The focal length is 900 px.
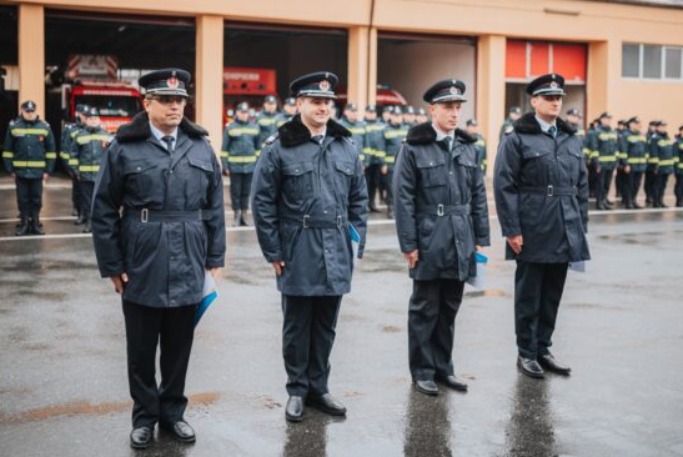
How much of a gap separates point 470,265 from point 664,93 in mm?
29490

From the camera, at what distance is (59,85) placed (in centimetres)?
3037

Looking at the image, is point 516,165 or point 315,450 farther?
point 516,165

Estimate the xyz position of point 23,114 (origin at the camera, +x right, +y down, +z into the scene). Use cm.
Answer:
(-554, -199, 1572)

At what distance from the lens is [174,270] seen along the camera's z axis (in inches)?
208

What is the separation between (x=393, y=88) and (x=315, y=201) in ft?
105

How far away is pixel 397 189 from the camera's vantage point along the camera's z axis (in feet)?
21.5

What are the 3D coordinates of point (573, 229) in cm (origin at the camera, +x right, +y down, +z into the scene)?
(179, 0, 700)

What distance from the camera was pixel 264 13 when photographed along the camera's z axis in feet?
86.9

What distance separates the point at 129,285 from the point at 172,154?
2.67 feet

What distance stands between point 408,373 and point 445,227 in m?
1.21

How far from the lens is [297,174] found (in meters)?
5.91

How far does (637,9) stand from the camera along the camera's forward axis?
32627mm

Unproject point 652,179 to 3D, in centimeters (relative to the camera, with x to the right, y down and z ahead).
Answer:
(762, -121, 2222)

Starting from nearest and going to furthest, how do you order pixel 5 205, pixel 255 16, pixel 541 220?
pixel 541 220, pixel 5 205, pixel 255 16

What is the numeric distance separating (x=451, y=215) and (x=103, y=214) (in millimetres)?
2525

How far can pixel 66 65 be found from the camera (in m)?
29.3

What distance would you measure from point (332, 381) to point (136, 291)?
1.94 m

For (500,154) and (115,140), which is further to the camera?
(500,154)

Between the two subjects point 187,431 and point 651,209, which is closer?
point 187,431

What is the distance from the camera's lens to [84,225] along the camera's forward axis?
1659cm

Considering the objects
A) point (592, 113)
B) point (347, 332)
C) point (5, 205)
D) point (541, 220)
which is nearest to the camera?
point (541, 220)

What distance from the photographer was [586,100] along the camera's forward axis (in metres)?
32.9
